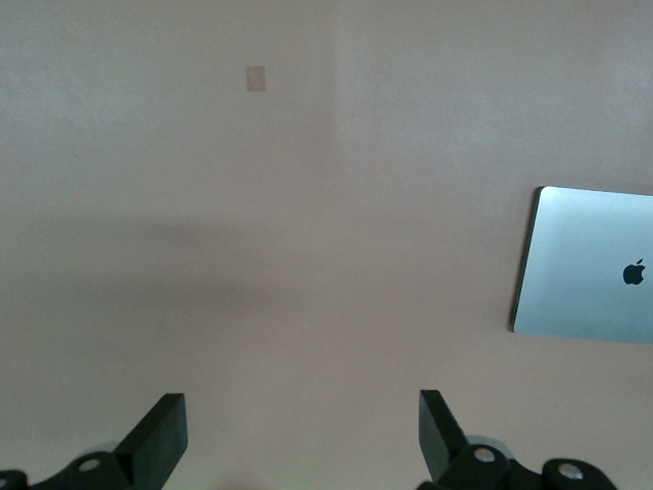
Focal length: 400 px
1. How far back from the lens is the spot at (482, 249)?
about 543 mm
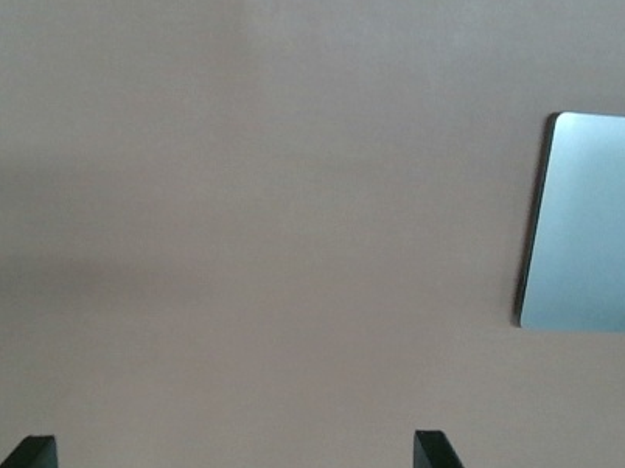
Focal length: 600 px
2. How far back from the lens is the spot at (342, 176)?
about 541 mm
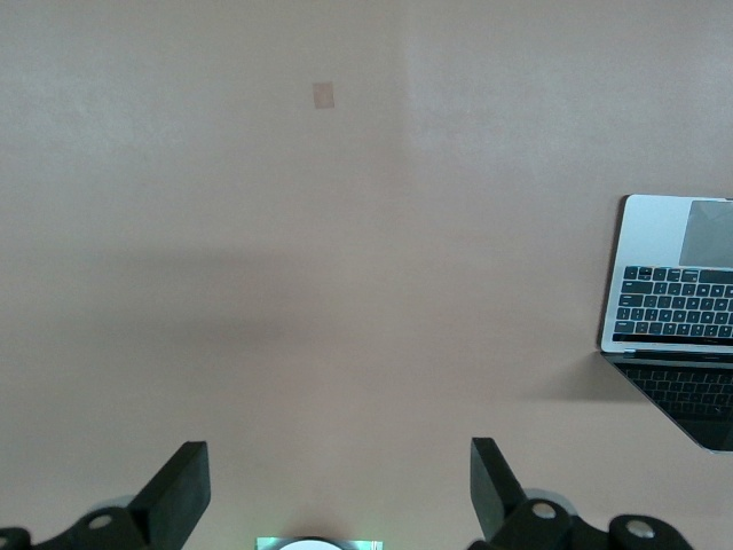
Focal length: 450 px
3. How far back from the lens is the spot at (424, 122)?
about 538 mm
